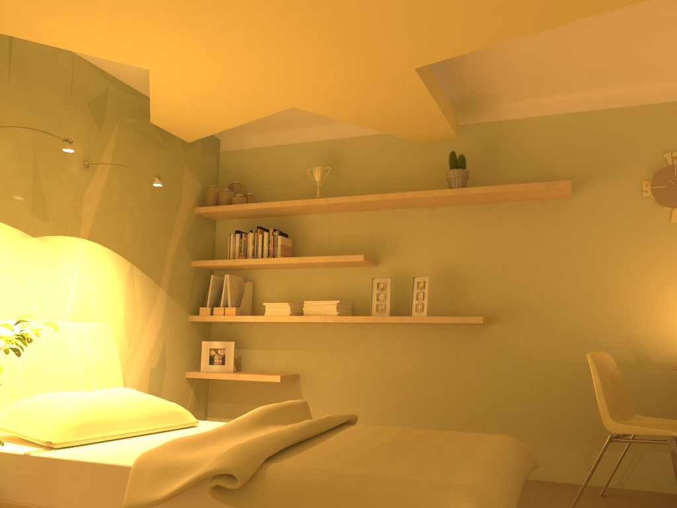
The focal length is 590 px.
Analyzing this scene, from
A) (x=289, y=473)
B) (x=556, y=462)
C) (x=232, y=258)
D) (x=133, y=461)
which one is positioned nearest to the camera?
(x=289, y=473)

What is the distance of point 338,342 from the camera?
13.5 ft

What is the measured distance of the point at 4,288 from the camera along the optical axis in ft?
9.34

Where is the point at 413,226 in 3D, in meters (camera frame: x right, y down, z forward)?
(0.52, -0.19, 4.05)

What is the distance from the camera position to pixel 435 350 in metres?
3.88

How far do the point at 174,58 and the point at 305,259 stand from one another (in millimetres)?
1614

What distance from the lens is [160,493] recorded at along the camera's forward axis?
6.04 feet

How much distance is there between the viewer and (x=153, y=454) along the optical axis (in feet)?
6.58

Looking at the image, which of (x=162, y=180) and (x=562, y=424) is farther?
(x=162, y=180)

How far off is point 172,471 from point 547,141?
305 centimetres

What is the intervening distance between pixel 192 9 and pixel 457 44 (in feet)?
3.83

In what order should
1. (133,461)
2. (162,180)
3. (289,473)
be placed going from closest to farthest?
(289,473), (133,461), (162,180)

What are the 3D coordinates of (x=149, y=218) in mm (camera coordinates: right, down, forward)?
(-1250, -233, 3870)

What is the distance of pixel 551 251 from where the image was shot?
3.71 meters

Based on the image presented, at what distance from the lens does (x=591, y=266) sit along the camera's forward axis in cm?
362

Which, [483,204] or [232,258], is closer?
[483,204]

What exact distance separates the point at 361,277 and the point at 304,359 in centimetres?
72

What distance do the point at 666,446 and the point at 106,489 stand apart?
9.80 feet

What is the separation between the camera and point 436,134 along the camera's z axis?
381cm

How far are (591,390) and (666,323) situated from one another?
0.58m

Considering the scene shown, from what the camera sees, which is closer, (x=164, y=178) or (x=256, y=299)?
(x=164, y=178)

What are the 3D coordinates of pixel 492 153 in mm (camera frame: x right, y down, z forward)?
(1031, -676, 3932)

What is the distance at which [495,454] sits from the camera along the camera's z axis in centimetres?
213
